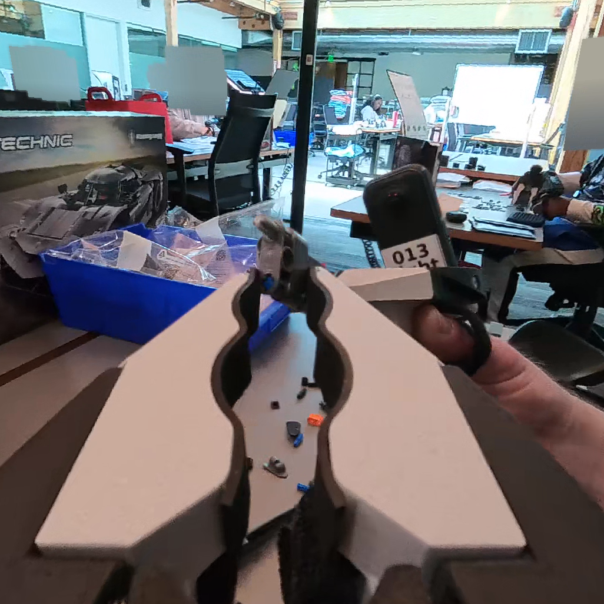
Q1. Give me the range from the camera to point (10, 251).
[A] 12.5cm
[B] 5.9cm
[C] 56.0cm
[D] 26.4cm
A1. [C]

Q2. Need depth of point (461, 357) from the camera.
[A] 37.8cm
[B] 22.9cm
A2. [B]

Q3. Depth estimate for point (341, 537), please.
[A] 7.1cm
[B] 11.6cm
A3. [A]

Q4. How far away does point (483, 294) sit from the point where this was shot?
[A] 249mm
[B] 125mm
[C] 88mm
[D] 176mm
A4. [A]

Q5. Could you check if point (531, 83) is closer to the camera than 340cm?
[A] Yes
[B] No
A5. [B]

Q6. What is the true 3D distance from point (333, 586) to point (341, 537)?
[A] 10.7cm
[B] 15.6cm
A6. [A]

